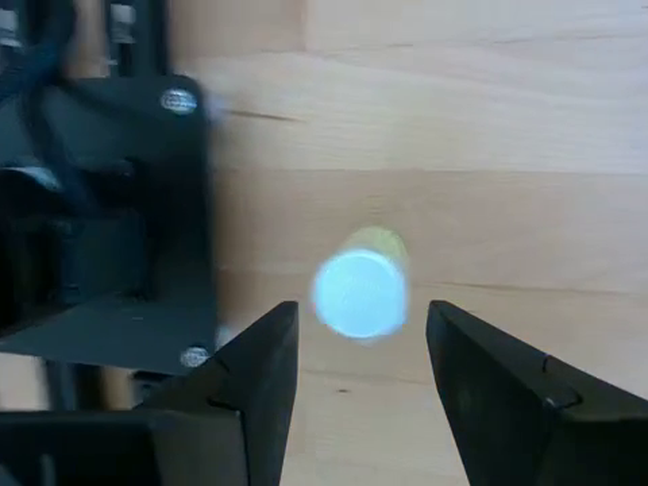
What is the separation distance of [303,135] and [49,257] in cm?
10.7

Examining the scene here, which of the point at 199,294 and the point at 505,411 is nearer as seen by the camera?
the point at 505,411

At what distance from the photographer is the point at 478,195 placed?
179 mm

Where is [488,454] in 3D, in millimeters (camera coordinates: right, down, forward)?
(29, 37, 77)

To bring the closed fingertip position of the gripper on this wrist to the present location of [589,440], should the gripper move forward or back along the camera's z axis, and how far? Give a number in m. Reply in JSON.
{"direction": "back", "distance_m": 0.057}

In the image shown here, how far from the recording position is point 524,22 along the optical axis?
0.163 meters

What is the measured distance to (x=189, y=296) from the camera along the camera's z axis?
188 mm

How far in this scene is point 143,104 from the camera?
175 millimetres

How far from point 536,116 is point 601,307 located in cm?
8.1

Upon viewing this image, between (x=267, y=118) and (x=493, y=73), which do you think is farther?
(x=267, y=118)

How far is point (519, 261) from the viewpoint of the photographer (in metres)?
0.181

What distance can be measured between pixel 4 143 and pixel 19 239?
91mm

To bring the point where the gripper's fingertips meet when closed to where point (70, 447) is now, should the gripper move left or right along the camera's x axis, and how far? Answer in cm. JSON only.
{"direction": "left", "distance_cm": 3.0}

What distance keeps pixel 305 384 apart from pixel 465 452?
13.6 cm

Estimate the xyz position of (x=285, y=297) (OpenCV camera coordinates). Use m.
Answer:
(-0.018, 0.026, 0.207)

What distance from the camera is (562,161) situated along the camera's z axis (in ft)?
0.557

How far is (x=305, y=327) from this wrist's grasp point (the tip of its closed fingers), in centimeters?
10.2

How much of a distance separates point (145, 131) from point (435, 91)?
11.9 centimetres

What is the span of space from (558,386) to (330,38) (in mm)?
159

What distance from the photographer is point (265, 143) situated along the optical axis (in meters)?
0.194

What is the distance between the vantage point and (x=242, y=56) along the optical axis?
0.618 ft

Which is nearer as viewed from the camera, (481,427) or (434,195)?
(481,427)

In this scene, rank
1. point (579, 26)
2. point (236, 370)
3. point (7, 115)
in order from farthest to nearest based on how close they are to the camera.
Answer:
point (7, 115) > point (579, 26) > point (236, 370)

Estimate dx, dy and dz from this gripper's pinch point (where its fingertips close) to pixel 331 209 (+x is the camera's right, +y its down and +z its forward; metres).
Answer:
(-0.006, -0.035, 0.084)

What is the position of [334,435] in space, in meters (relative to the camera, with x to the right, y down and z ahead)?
(0.005, 0.096, 0.216)

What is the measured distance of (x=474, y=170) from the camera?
0.178 m

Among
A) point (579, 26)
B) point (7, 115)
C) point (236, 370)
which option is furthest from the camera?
point (7, 115)
